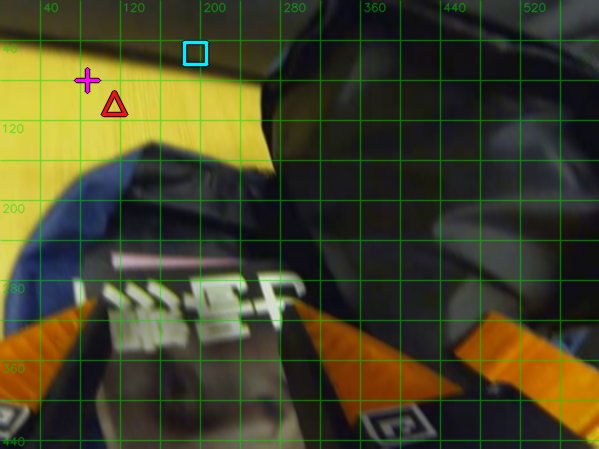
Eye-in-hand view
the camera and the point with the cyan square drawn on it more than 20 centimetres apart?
Yes.
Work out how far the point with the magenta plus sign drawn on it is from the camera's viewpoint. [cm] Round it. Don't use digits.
Thirty-one centimetres.
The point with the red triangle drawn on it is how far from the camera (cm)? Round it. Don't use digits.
Thirty-two centimetres.
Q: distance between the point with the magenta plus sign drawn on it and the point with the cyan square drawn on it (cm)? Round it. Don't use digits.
Twelve centimetres.
